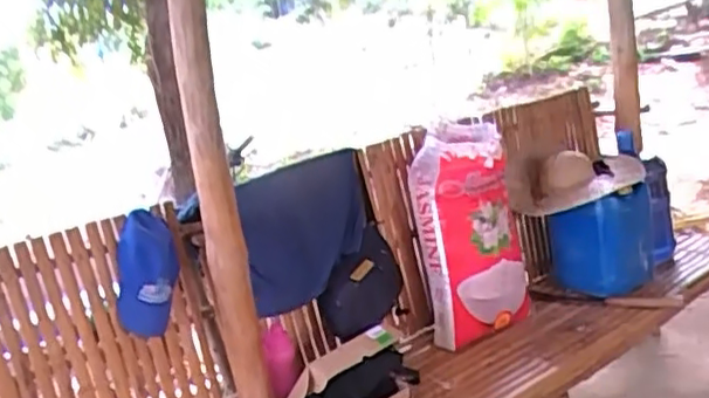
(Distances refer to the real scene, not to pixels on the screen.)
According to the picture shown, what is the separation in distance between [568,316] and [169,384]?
119.2 centimetres

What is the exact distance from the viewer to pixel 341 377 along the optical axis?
5.907 feet

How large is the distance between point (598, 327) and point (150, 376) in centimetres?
131.1

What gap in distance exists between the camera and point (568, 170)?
2.446 m

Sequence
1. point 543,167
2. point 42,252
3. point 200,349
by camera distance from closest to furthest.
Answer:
point 42,252 < point 200,349 < point 543,167

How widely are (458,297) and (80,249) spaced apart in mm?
1054

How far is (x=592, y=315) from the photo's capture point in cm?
228.5

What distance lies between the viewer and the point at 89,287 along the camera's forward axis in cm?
171.3

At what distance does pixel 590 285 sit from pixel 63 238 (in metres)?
1.819

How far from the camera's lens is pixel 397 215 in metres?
2.205

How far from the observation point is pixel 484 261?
214.3cm

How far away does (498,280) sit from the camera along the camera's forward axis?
2154mm

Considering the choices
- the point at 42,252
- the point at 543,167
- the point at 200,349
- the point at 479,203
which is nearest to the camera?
the point at 42,252

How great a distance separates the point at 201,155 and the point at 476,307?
93.1 centimetres

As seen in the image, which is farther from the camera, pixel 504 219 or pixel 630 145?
pixel 630 145

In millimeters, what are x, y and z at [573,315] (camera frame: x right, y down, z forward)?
(667, 354, 2281)

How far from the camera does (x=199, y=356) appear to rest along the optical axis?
1.930 m

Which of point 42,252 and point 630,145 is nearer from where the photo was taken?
point 42,252

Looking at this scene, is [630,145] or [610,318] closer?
[610,318]

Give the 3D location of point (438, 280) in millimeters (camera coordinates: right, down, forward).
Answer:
(244, 237, 2184)

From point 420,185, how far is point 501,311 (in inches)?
17.20

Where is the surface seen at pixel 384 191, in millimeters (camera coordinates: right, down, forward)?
(87, -22, 2189)

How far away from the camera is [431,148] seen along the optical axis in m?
2.119
